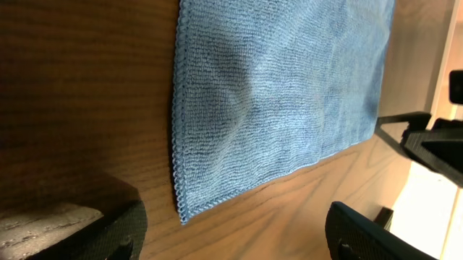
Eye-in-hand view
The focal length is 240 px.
Seen from the wrist camera, the cloth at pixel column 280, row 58 is offset from the fingertips by 3.0 centimetres to the right.
Measured in the wrist cam image, the cloth's vertical distance from the end effector's aim line is 4.8 centimetres up.
